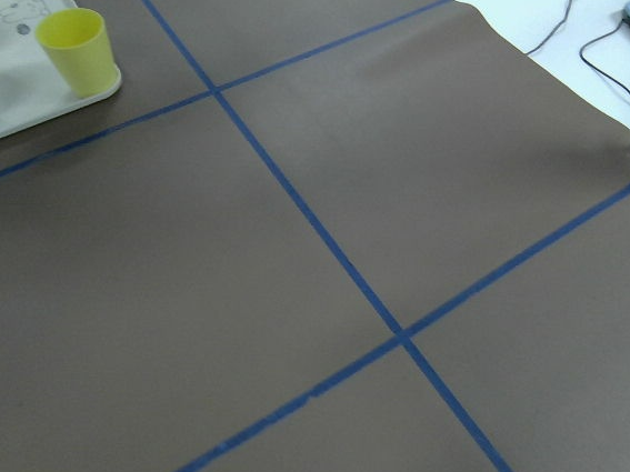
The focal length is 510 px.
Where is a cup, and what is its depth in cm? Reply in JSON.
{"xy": [72, 36], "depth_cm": 62.2}
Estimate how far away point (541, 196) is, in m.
0.58
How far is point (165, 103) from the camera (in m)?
0.65
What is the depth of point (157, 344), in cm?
47.4
